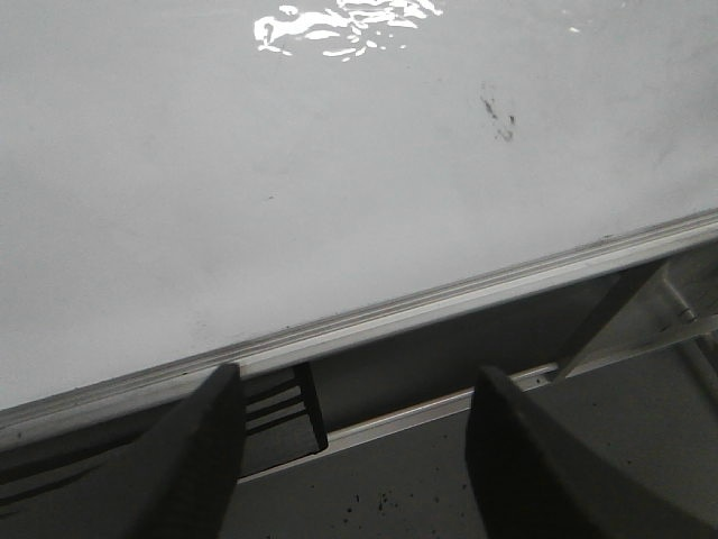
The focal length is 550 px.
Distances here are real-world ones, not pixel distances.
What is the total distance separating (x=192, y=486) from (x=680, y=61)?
0.955 ft

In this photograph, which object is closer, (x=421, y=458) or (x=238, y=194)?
(x=238, y=194)

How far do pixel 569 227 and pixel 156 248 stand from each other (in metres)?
0.206

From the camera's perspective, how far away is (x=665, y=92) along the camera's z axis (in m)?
0.276

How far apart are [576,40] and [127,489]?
0.844ft

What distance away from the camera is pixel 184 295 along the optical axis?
253 millimetres

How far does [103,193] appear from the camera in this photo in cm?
22.7

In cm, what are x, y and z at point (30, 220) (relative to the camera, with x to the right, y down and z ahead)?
(-13.2, -1.1, 22.4)

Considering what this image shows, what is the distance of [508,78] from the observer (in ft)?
0.831

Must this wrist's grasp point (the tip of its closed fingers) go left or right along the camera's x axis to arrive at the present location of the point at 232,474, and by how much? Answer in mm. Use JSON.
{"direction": "left", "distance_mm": 23}

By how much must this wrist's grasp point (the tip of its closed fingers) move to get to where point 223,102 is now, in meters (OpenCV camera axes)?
(-0.055, -0.092, 0.109)

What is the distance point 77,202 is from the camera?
0.741 ft

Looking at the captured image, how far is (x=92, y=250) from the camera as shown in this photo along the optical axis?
0.234m

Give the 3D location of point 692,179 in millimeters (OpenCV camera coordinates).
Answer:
(179, -37, 300)

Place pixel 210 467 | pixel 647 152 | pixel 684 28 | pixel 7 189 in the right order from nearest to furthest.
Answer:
pixel 210 467, pixel 7 189, pixel 684 28, pixel 647 152

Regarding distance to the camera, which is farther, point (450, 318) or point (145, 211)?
point (450, 318)

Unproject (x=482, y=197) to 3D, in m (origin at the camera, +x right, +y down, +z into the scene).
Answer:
(0.061, -0.025, 0.274)

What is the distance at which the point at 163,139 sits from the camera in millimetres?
225

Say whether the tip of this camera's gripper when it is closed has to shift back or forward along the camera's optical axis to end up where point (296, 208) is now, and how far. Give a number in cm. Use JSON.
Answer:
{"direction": "forward", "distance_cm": 13.4}

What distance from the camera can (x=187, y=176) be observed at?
0.233 meters

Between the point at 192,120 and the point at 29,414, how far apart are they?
15.2 cm

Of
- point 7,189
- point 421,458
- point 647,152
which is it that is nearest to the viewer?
point 7,189

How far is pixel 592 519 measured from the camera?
0.216ft

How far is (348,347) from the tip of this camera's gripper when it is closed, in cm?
16.6

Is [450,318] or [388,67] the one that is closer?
[388,67]

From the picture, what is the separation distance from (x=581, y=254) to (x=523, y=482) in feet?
0.774

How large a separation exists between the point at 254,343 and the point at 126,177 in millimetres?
99
